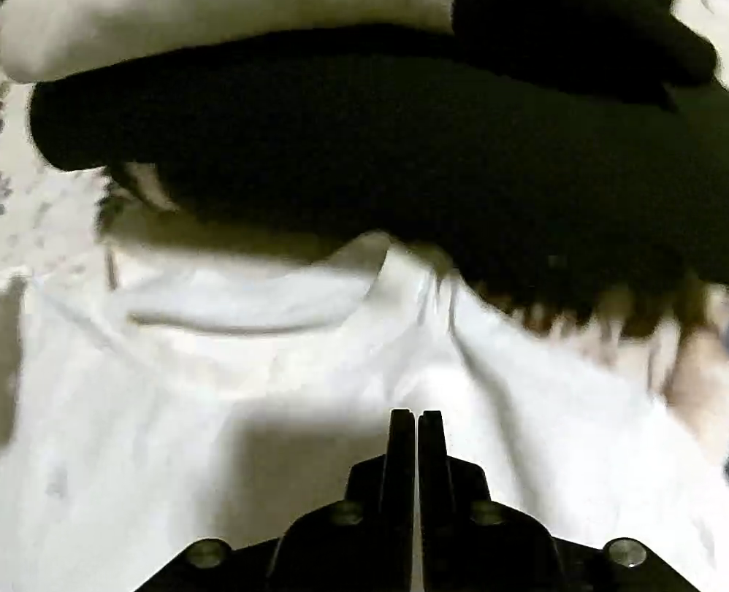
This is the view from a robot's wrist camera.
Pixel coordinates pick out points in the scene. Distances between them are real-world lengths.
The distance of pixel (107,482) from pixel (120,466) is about 1.2 centimeters.
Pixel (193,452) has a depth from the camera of 16.5 centimeters.
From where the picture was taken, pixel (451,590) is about 5.9 centimeters away.
